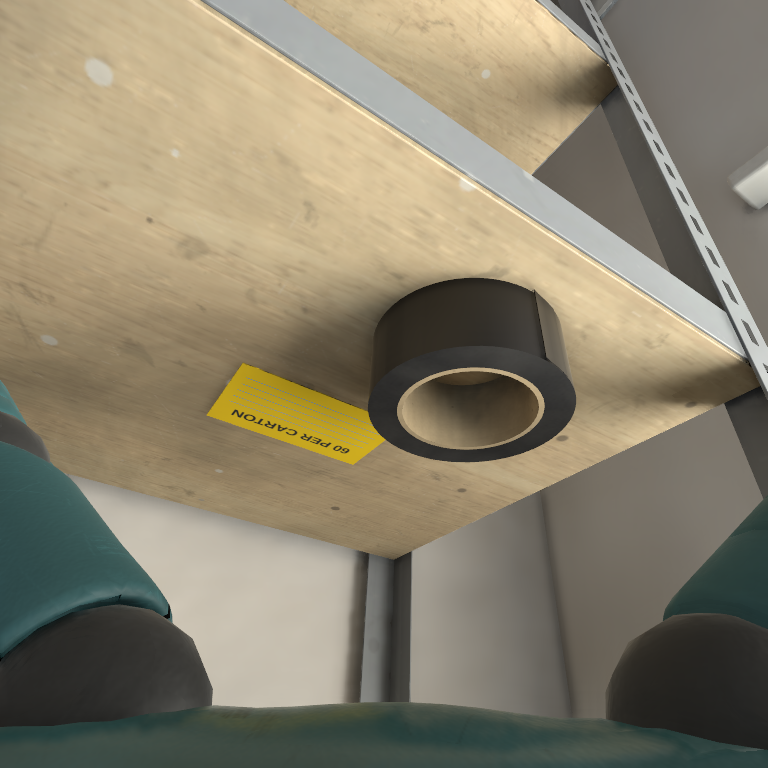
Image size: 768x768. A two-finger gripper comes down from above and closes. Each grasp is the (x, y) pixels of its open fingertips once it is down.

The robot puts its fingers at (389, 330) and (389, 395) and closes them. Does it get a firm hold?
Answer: No

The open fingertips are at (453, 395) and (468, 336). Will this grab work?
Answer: No

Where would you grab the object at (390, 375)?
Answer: [[346, 397], [447, 376]]

